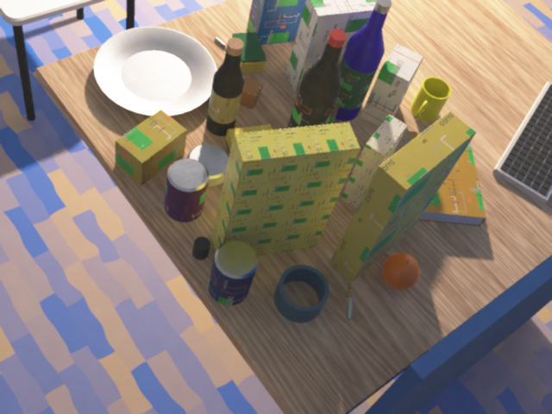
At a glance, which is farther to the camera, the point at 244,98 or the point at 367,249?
the point at 244,98

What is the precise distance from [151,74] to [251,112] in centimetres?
22.9

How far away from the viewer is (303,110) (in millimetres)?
1360

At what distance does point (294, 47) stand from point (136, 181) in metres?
0.459

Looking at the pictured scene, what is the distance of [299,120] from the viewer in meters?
1.384

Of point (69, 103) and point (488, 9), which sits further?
point (488, 9)

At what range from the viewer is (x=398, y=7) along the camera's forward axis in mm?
1791

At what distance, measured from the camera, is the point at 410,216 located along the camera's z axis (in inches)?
50.12

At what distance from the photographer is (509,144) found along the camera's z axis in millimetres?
1579

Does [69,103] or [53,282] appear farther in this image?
[53,282]

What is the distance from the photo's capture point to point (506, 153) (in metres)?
1.557

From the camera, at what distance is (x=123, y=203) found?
230.5cm

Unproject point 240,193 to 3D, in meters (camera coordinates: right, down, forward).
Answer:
(-0.057, -0.021, 1.106)

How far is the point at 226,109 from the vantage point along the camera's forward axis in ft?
4.533

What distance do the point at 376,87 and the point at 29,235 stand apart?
125.3 cm

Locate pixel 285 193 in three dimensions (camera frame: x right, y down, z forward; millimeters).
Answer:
(15, -22, 1144)

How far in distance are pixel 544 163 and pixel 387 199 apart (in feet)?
2.042
